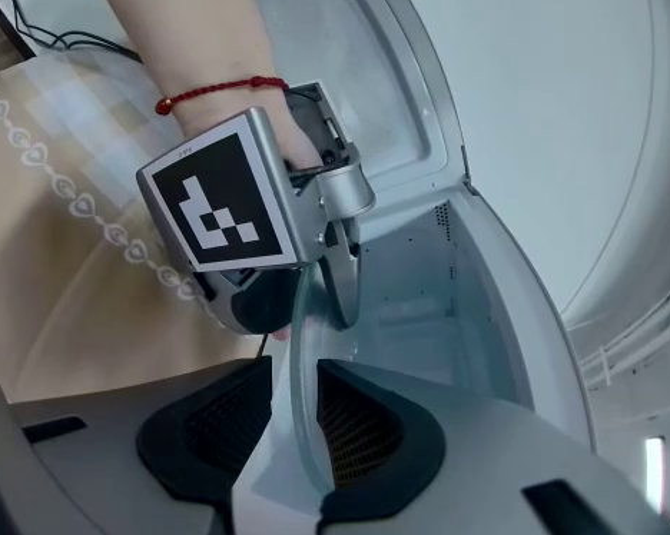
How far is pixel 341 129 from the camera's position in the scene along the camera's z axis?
0.397ft

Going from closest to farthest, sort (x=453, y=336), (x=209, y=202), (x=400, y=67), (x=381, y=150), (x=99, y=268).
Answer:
1. (x=209, y=202)
2. (x=99, y=268)
3. (x=400, y=67)
4. (x=381, y=150)
5. (x=453, y=336)

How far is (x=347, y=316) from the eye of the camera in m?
0.179

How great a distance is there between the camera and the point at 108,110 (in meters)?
0.089

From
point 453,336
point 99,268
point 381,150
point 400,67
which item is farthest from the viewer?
point 453,336

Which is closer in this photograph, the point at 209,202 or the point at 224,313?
the point at 209,202

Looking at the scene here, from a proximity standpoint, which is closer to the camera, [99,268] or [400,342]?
[99,268]

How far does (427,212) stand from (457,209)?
3.8 centimetres

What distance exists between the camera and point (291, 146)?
97 millimetres

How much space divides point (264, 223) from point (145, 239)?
0.416 feet

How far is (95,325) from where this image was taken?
0.081m

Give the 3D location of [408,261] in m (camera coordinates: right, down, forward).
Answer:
(0.110, -0.009, 0.324)

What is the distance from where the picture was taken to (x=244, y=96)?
0.242 feet

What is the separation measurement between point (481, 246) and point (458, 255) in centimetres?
9.9

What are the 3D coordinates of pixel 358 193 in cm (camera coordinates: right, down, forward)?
(1.3, -3.9, 11.3)

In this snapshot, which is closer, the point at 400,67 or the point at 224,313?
the point at 224,313

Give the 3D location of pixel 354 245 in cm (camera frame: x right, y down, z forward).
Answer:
(1.4, -1.6, 15.8)

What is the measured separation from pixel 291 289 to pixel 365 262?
0.211 metres

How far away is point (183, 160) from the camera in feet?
0.183

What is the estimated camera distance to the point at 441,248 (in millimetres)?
288

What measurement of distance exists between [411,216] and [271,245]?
0.221 m

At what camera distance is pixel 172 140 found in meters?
0.150

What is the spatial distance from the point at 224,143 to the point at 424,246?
0.285 metres
